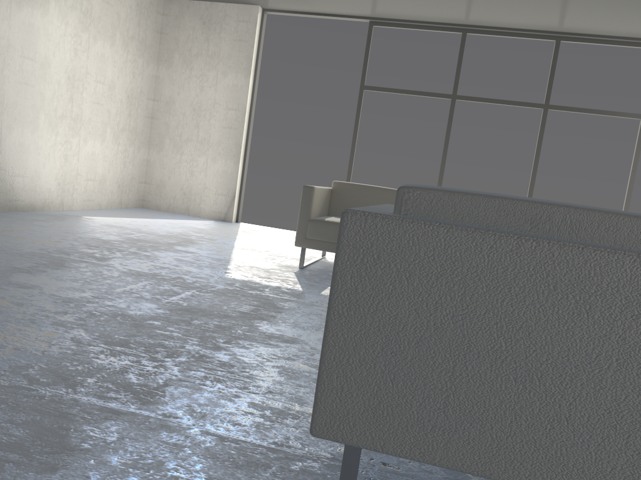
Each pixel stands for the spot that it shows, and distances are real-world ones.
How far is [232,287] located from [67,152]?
323 centimetres

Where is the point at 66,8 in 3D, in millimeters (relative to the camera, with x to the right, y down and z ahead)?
(-2298, -2094, 5012)

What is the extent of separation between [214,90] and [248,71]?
466 millimetres

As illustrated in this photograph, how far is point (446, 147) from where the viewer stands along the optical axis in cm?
612

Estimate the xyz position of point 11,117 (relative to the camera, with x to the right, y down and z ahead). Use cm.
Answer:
(-256, -102, 460)

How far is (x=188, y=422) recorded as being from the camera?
1378mm

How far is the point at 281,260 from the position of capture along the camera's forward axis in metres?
4.18

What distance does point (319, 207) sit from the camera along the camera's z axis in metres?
4.13

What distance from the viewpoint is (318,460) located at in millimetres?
1281

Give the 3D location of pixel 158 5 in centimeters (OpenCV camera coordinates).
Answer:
(-189, -273, 647)

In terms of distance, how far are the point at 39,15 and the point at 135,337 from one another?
3.97 meters

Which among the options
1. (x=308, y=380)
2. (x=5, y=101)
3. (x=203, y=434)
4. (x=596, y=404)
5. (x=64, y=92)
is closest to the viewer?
(x=596, y=404)

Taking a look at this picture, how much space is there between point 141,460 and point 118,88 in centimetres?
553

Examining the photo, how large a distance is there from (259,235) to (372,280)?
472 cm

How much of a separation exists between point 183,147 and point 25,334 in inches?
199

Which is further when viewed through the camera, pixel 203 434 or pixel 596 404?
pixel 203 434

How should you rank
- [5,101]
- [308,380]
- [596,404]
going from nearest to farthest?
[596,404] < [308,380] < [5,101]

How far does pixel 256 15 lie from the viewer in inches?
248

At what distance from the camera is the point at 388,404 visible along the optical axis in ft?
3.32

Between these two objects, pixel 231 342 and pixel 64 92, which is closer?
pixel 231 342

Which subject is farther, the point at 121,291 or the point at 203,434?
the point at 121,291

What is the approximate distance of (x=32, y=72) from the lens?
474cm

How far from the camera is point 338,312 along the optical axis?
102cm
